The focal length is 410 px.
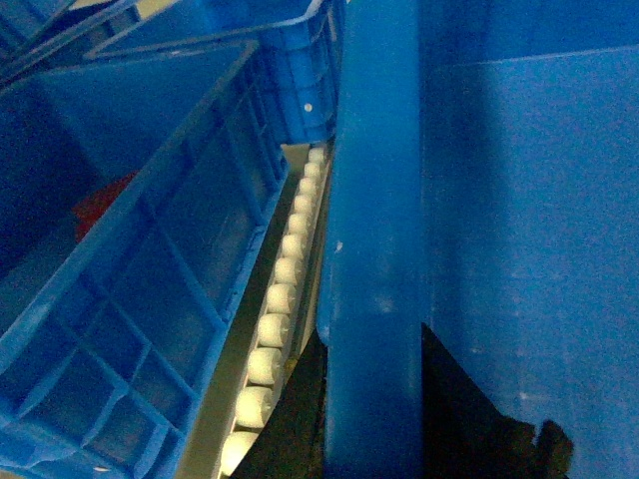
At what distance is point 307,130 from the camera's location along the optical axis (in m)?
0.559

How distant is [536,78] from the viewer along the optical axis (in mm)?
260

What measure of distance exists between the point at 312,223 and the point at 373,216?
40.5 cm

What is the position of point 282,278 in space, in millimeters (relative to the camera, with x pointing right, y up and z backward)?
(-49, -30, -415)

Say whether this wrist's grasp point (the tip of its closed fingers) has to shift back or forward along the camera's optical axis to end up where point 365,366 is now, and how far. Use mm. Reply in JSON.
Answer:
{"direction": "back", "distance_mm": 29}

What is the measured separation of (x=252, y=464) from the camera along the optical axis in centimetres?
6.1

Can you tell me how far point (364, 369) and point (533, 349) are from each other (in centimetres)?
17.5

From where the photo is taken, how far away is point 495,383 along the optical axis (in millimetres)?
215

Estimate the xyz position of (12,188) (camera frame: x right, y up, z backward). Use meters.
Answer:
(-0.381, 0.074, -0.484)

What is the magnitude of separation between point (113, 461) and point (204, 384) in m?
0.088

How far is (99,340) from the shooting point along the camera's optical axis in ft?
0.723

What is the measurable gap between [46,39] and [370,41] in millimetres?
819

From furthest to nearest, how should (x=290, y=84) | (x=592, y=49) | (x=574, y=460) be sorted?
(x=290, y=84) → (x=592, y=49) → (x=574, y=460)

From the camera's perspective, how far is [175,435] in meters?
0.285

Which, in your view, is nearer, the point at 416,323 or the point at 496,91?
the point at 416,323

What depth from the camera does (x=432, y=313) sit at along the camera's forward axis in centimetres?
24.3

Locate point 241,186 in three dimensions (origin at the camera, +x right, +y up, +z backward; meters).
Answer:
(-0.090, 0.064, -0.410)

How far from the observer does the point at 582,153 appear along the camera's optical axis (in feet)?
0.760

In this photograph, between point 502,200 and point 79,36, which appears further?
point 79,36

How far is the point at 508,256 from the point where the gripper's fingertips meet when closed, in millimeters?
135

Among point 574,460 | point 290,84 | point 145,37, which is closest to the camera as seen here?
point 574,460

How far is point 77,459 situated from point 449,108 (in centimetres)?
30.2

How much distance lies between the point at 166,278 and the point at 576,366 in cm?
25.3

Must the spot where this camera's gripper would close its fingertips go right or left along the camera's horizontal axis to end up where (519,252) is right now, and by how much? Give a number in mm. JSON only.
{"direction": "right", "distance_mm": 87}

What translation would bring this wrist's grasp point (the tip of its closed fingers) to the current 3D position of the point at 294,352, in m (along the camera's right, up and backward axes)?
(-0.042, -0.072, -0.271)

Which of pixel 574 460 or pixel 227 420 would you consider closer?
pixel 574 460

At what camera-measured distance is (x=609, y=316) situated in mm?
215
